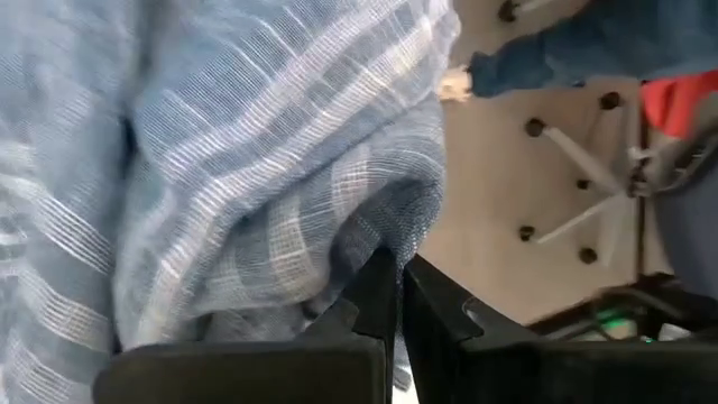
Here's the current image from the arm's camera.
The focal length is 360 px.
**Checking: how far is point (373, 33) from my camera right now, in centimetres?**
10.1

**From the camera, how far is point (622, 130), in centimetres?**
146.7

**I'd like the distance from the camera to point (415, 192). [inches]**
3.9

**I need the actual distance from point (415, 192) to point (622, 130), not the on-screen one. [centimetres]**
174.7

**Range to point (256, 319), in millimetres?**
111

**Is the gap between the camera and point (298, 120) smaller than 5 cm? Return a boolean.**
false

